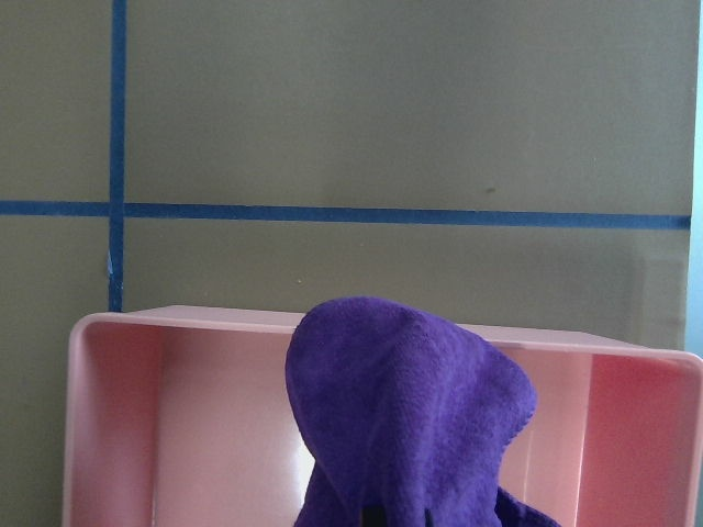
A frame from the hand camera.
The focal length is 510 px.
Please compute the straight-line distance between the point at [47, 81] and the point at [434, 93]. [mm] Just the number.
265

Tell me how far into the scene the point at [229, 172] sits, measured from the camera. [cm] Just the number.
35.2

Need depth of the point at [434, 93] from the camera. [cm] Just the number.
35.1

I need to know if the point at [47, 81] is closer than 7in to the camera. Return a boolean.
False

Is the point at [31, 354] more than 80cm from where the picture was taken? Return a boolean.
False

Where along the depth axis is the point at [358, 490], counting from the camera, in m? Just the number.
0.163

